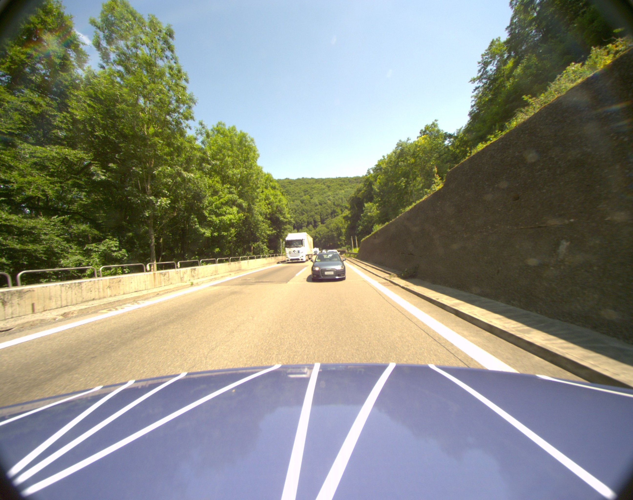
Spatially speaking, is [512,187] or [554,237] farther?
[512,187]

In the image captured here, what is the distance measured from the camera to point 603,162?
3.72 meters

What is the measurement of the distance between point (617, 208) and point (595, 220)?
0.27 m

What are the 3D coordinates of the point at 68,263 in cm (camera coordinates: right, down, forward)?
(-1270, 57, 1134)

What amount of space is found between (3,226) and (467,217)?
17.4 metres

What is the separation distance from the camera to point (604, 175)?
143 inches

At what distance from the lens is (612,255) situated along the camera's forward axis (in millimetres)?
3281

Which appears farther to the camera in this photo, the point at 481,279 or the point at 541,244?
the point at 481,279

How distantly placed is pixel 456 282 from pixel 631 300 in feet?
12.6

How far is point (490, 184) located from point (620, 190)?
126 inches

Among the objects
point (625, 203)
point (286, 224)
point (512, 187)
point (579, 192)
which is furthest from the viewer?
point (286, 224)

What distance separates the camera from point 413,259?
34.2 feet

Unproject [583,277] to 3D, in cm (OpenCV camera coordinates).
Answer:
(427, 40, 358)

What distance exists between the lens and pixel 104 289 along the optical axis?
7521 millimetres

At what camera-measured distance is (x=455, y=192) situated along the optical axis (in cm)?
820

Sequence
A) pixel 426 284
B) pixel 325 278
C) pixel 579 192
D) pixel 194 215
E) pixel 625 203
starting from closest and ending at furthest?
pixel 625 203 < pixel 579 192 < pixel 426 284 < pixel 325 278 < pixel 194 215

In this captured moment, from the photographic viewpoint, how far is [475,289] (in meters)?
5.85

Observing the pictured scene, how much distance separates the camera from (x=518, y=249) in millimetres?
4892

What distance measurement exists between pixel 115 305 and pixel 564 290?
36.9 ft

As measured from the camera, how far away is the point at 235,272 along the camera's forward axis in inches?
697

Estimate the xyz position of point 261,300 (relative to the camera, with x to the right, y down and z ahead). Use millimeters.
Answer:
(-1959, 1674, 7788)

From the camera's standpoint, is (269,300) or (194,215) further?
(194,215)

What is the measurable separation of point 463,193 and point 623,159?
4.23 m
